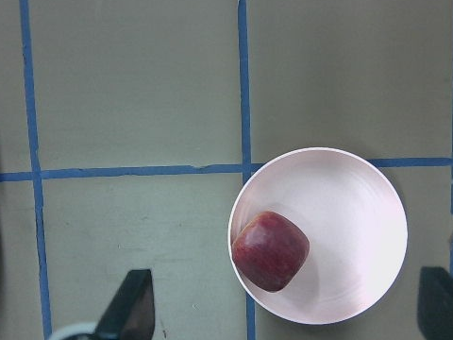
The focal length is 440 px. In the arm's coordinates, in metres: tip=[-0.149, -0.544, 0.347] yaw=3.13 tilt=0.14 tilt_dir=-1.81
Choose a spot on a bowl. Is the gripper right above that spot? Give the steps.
Bowl: at (341, 200)
Where the gripper would land: (261, 188)
Offset right in the picture ≈ 0.091 m
Offset up in the picture ≈ -0.017 m
Picture right, in the arm's axes = (cos(yaw), sin(yaw)) = (cos(3.13), sin(3.13)) = (-1.000, 0.012)
Picture up, in the arm's axes = (-sin(yaw), cos(yaw)) = (-0.012, -1.000)
Move = offset right × picture right + offset up × picture up = 0.091 × (-1.000, 0.012) + (-0.017) × (-0.012, -1.000) = (-0.091, 0.018) m
Goal = tip + move = (-0.149, -0.544) + (-0.091, 0.018) = (-0.240, -0.526) m
Length of the move = √((-0.091)² + 0.018²) = 0.093 m
Lined up (within 0.02 m)? 0.093 ≥ 0.02, so no
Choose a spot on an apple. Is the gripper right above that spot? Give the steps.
Apple: at (269, 250)
Where the gripper would land: (261, 188)
Offset right in the picture ≈ 0.006 m
Offset up in the picture ≈ -0.056 m
Picture right, in the arm's axes = (cos(yaw), sin(yaw)) = (cos(3.13), sin(3.13)) = (-1.000, 0.012)
Picture up, in the arm's axes = (-sin(yaw), cos(yaw)) = (-0.012, -1.000)
Move = offset right × picture right + offset up × picture up = 0.006 × (-1.000, 0.012) + (-0.056) × (-0.012, -1.000) = (-0.005, 0.056) m
Goal = tip + move = (-0.149, -0.544) + (-0.005, 0.056) = (-0.154, -0.488) m
Length of the move = √((-0.005)² + 0.056²) = 0.056 m
Lined up (within 0.02 m)? 0.056 ≥ 0.02, so no
